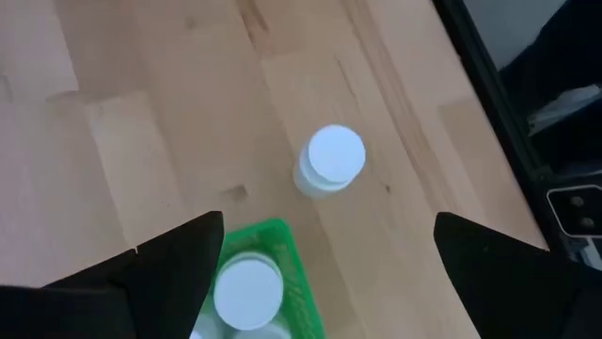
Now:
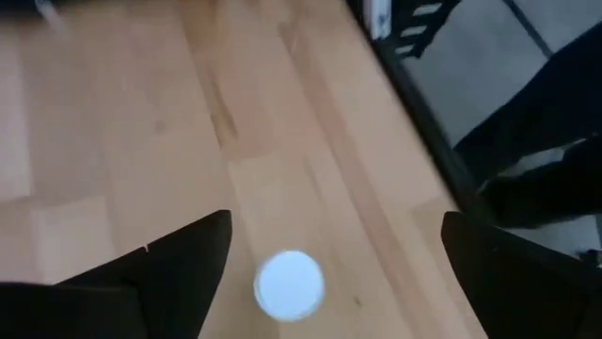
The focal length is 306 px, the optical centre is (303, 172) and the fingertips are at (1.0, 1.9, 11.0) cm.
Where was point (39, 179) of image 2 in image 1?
[82, 76]
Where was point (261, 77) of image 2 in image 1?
out of view
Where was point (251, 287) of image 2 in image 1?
[289, 172]
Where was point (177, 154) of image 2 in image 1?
[210, 52]
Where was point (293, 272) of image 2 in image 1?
[341, 142]
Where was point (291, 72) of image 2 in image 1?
out of view
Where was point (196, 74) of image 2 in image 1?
out of view
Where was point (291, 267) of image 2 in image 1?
[338, 138]
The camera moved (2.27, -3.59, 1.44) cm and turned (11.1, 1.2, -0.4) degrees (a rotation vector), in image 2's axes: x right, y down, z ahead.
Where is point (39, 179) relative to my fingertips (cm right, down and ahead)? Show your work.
Match in image 1: (82, 76)
Lens distortion: small
Without the rotation = (82, 76) rotated by (-11.1, -1.2, 0.4) degrees = (82, 136)
Disparity in x = 82 − 39 = 43 px
Pixels from centre = 82 − 303 = -221 px
Depth = (focal length × move right − pixels from centre × move ahead) / disparity = (306 × 2.27 − (-221) × 1.44) / 43 = (694.62 − (-318.24)) / 43 = 1012.86 / 43 = 23.6 cm
Right of the camera ≈ -20.7 cm
Down from the camera ≈ 0.5 cm
From the fingertips = (right, down, depth) − fingertips = (-20.7, 0.5, 23.6) − (1.0, 1.9, 11.0) = (-21.7, -1.4, 12.6) cm
Would the fingertips close on that exact spot? no
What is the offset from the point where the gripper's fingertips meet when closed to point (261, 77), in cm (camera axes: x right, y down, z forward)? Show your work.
Match in image 1: out of view, so can't triangulate
Depth ≈ 29.7 cm
Right of the camera = (x − centre x) × depth / focal length = (261 − 303) × 29.7 / 306 = -4.1 cm
Down from the camera = (y − centre y) × depth / focal length = (77 − 172) × 29.7 / 306 = -9.2 cm
From the fingertips = (right, down, depth) − fingertips = (-4.1, -9.2, 29.7) − (1.0, 1.9, 11.0) = (-5.1, -11.1, 18.7) cm
Would the fingertips close on that exact spot? no
